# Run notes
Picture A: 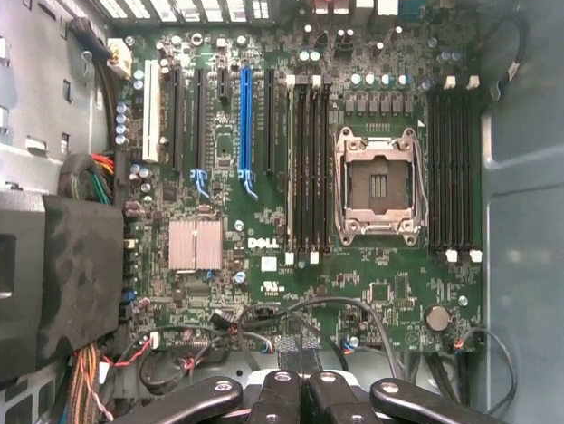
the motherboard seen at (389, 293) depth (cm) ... 31.3
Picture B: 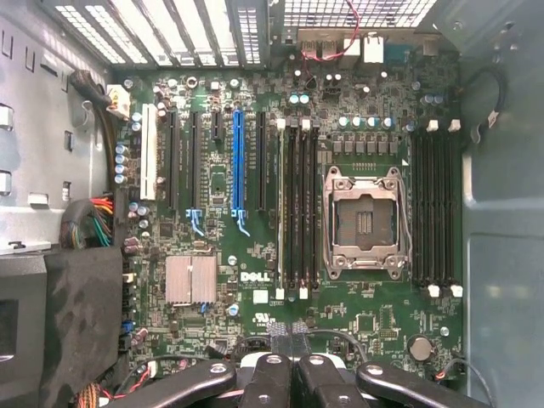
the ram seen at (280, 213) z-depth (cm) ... 29.1
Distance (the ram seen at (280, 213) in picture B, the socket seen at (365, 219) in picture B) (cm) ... 8.2
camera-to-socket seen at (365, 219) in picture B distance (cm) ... 31.1
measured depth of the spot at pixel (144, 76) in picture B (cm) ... 31.8
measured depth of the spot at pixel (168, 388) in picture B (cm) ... 8.6
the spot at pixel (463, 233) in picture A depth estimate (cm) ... 31.2
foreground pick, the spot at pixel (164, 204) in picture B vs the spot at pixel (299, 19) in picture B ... spot at pixel (299, 19) in picture B
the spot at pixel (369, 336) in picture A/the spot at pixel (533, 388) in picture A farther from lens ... spot at pixel (369, 336) in picture A
